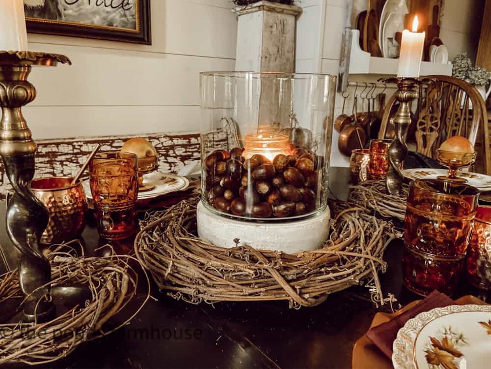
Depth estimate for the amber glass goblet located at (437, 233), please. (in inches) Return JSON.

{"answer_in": 27.3}

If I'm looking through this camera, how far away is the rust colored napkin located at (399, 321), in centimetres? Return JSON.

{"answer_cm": 59.6}

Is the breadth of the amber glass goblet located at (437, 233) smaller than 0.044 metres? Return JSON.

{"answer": false}

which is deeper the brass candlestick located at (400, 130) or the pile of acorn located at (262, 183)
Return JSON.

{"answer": "brass candlestick"}

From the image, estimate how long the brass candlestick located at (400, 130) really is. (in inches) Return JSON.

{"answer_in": 9.1}

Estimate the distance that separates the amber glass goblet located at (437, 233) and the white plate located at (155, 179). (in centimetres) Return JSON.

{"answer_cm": 64.0}

